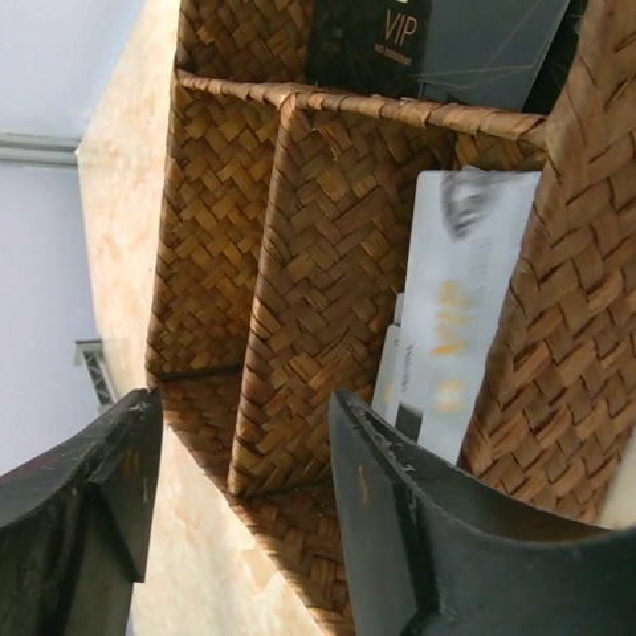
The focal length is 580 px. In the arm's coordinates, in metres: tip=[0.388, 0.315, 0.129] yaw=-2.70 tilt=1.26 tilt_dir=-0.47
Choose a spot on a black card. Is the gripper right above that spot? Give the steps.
Black card: pixel (437, 47)
Where the gripper would land: (475, 383)
Gap right in the image ~ -0.019 m
Gap up in the image ~ 0.119 m
Image right, in the arm's axes = (cos(yaw), sin(yaw)) = (cos(-2.70), sin(-2.70)) = (-0.904, -0.427)
Image up, in the arm's axes = (-sin(yaw), cos(yaw)) = (0.427, -0.904)
Move = gap right * image right + gap up * image up = -0.019 * (-0.904, -0.427) + 0.119 * (0.427, -0.904) = (0.068, -0.099) m
New position = tip + move = (0.388, 0.315) + (0.068, -0.099) = (0.456, 0.216) m
Length of the move = sqrt(0.068**2 + (-0.099)**2) = 0.120 m
Lined up (within 0.02 m)? 0.120 >= 0.02, so no
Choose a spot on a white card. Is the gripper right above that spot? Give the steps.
White card: pixel (461, 285)
Where the gripper would land: (475, 383)
Gap right in the image ~ -0.004 m
Gap up in the image ~ 0.033 m
Image right, in the arm's axes = (cos(yaw), sin(yaw)) = (cos(-2.70), sin(-2.70)) = (-0.904, -0.427)
Image up, in the arm's axes = (-sin(yaw), cos(yaw)) = (0.427, -0.904)
Move = gap right * image right + gap up * image up = -0.004 * (-0.904, -0.427) + 0.033 * (0.427, -0.904) = (0.018, -0.028) m
New position = tip + move = (0.388, 0.315) + (0.018, -0.028) = (0.406, 0.287) m
Length of the move = sqrt(0.018**2 + (-0.028)**2) = 0.033 m
Lined up (within 0.02 m)? 0.033 >= 0.02, so no
